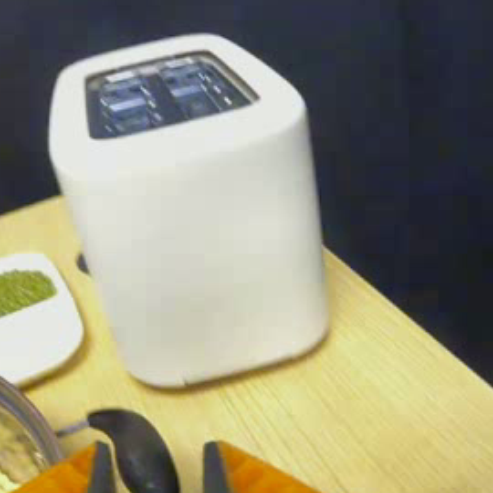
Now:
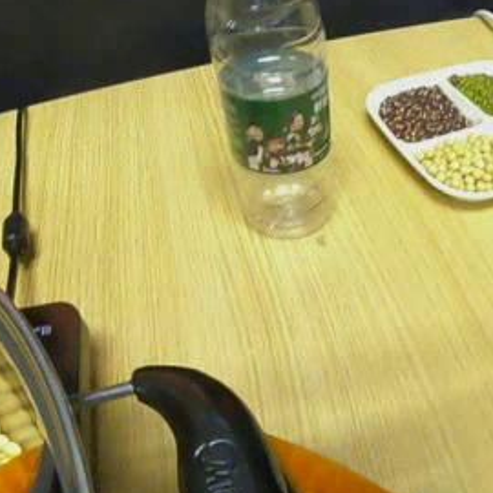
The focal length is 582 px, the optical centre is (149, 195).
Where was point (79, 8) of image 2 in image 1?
out of view
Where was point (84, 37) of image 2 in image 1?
out of view
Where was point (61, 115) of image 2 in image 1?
out of view
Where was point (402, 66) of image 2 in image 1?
out of view
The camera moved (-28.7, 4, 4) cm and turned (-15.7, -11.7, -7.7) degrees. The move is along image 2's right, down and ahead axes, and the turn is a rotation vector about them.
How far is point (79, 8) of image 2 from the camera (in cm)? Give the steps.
In image 1: out of view, so can't triangulate
Estimated depth ≈ 55.6 cm
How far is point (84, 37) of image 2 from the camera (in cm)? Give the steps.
In image 1: out of view, so can't triangulate
Estimated depth ≈ 58.0 cm
